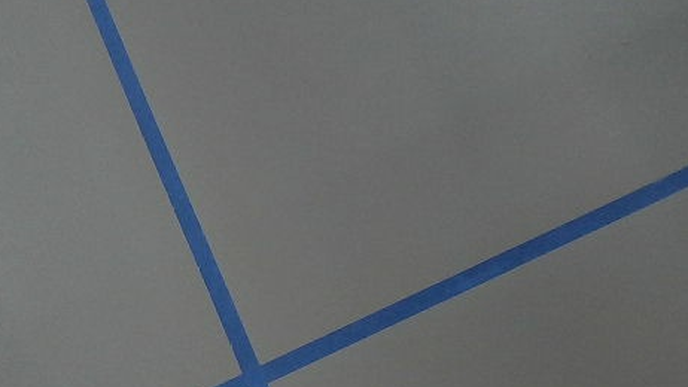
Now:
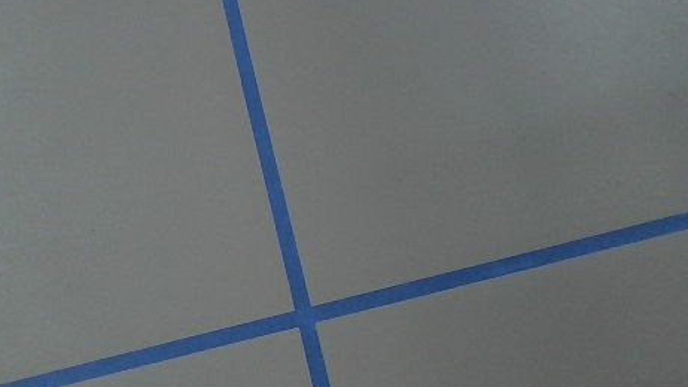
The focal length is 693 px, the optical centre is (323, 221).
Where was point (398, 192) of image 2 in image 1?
[335, 214]
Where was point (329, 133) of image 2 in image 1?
[246, 159]
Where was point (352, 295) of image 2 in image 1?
[303, 343]
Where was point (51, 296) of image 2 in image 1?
out of view
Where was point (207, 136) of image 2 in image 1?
[107, 187]
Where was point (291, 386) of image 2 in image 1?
out of view
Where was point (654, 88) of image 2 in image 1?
[604, 40]
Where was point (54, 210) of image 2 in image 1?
out of view
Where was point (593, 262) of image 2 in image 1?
[568, 255]
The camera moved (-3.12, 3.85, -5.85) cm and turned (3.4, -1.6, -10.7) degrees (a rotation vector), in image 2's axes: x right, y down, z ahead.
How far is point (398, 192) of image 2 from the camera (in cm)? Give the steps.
Same point in image 1: (335, 214)
Lens distortion: small
Without the rotation = (335, 214) rotated by (-3.4, 1.6, 10.7) degrees = (352, 259)
Shift in y = 259 - 192 = 67 px
Pixels from centre = 259 - 221 = 38 px
Depth = (focal length * move down - pixels from centre * move ahead) / shift = (693 * 3.85 - 38 * (-5.85)) / 67 = (2668.05 - (-222.3)) / 67 = 2890.35 / 67 = 43.1 cm
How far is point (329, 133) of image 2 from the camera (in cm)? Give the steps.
Same point in image 1: (246, 159)
Lens distortion: small
Without the rotation = (246, 159) rotated by (-3.4, 1.6, 10.7) degrees = (275, 189)
Shift in y = 189 - 133 = 56 px
Pixels from centre = 189 - 221 = -32 px
Depth = (focal length * move down - pixels from centre * move ahead) / shift = (693 * 3.85 - (-32) * (-5.85)) / 56 = (2668.05 - 187.2) / 56 = 2480.85 / 56 = 44.3 cm
